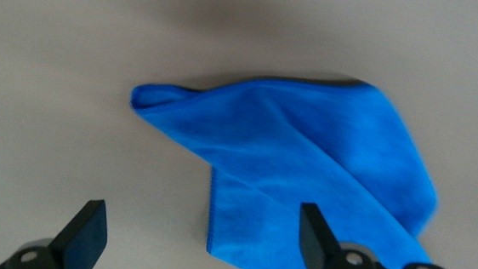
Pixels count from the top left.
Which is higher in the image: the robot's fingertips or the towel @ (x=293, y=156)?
the towel @ (x=293, y=156)

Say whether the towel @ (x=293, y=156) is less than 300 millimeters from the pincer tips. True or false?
true

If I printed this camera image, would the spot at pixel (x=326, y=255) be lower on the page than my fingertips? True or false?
true

